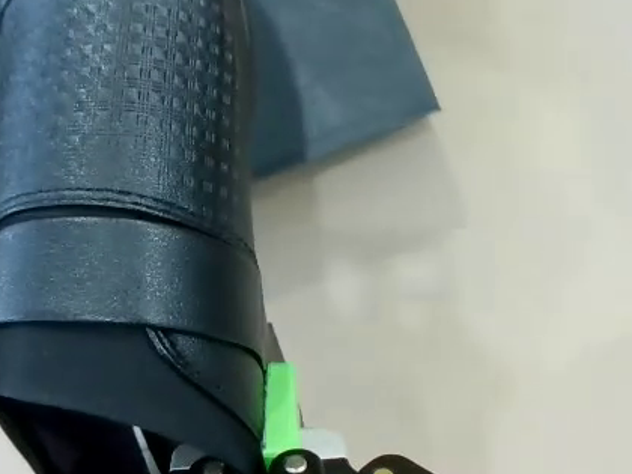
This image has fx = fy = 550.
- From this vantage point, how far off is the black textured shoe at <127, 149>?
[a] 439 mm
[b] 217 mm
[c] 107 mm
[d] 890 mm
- [c] 107 mm
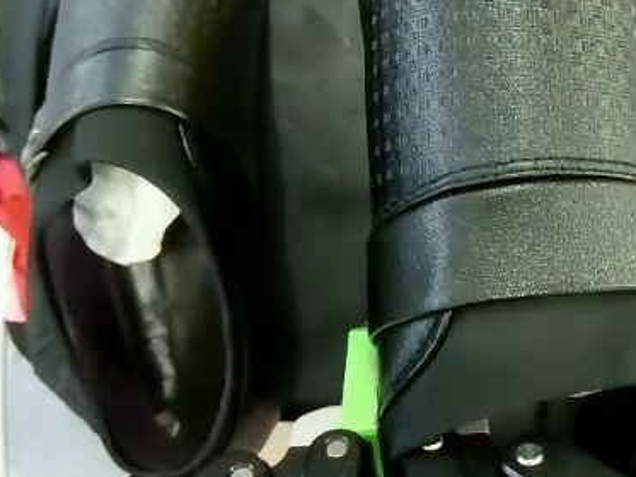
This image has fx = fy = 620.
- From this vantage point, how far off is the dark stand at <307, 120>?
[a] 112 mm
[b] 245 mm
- [b] 245 mm
